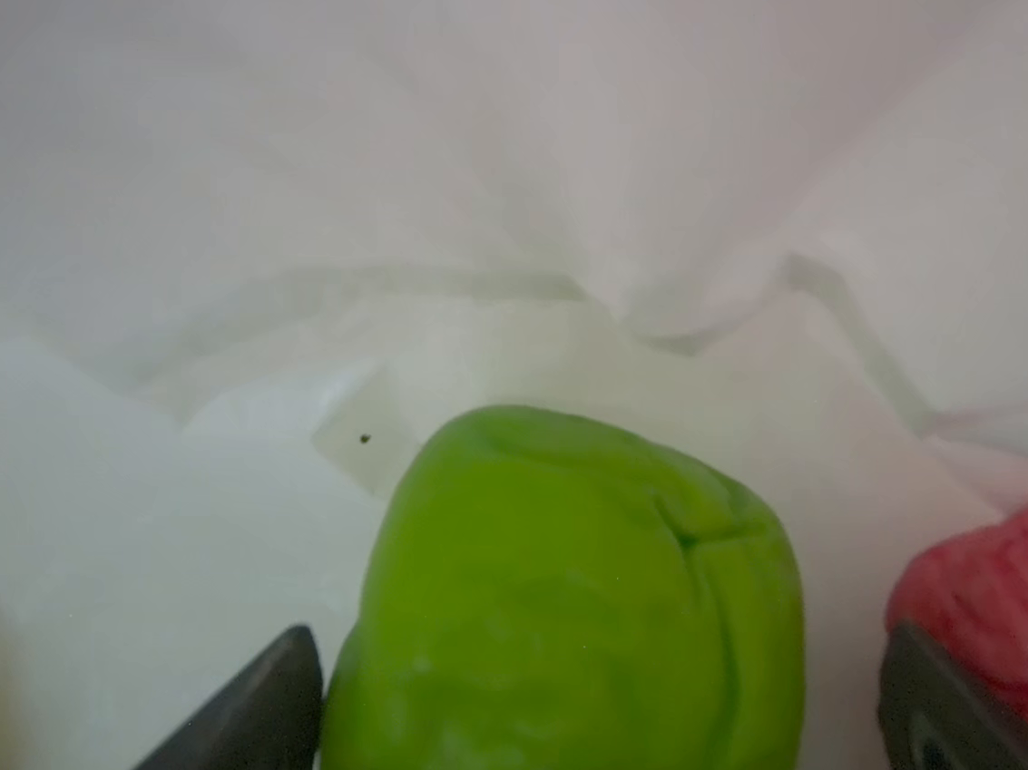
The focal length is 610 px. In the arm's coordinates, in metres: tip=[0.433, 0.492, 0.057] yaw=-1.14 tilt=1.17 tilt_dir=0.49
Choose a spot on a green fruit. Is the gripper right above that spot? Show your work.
Green fruit: pixel (555, 582)
Where the gripper would land: (592, 658)
Offset right in the picture ≈ -0.002 m
Offset up in the picture ≈ 0.004 m
Picture right, in the arm's axes = (cos(yaw), sin(yaw)) = (cos(-1.14), sin(-1.14)) = (0.418, -0.909)
Picture up, in the arm's axes = (-sin(yaw), cos(yaw)) = (0.909, 0.418)
Move = offset right · picture right + offset up · picture up = -0.002 · (0.418, -0.909) + 0.004 · (0.909, 0.418) = (0.003, 0.003) m
Goal = tip + move = (0.433, 0.492) + (0.003, 0.003) = (0.436, 0.495) m
Distance to move = √(0.003² + 0.003²) = 0.004 m
Lined up (within 0.02 m)? 0.004 < 0.02, so yes
